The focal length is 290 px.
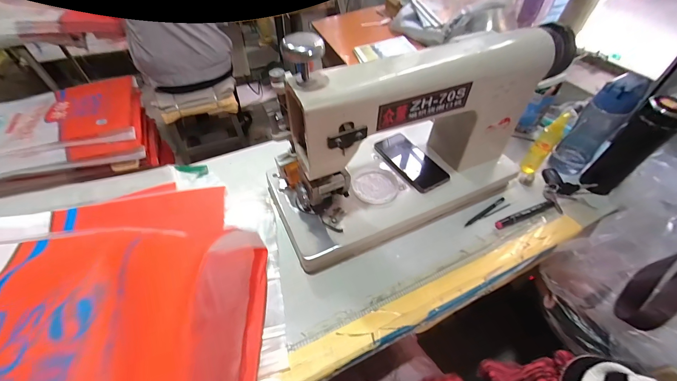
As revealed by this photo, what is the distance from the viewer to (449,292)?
495 mm

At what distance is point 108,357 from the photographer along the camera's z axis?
270mm

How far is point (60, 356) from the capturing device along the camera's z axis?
10.70 inches

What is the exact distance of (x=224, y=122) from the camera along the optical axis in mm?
2057

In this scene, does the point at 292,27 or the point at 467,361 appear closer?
the point at 467,361

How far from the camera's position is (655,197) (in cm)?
57.9

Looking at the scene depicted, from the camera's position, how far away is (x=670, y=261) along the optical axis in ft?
1.701

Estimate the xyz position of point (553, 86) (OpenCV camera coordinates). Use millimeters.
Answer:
(524, -254, 706)

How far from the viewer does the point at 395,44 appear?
105.2cm

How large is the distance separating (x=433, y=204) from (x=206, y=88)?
4.031ft

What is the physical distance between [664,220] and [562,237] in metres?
0.169

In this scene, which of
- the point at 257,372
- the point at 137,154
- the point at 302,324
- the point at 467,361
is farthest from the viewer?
the point at 137,154

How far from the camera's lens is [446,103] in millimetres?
454

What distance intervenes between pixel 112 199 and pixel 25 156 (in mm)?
919

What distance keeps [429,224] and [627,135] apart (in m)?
0.450

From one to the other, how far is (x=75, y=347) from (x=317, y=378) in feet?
0.947

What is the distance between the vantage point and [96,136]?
1.200 m

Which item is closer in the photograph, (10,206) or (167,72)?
(10,206)

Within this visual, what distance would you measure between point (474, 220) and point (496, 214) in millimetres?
53

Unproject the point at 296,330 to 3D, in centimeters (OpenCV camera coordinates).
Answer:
(-6.6, 22.0, 45.5)

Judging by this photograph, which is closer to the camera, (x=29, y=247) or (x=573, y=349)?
(x=29, y=247)

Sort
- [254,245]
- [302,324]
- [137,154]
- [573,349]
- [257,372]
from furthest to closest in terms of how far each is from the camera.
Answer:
[137,154], [573,349], [254,245], [302,324], [257,372]

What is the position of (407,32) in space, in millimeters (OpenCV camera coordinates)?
(268, -616, 1130)
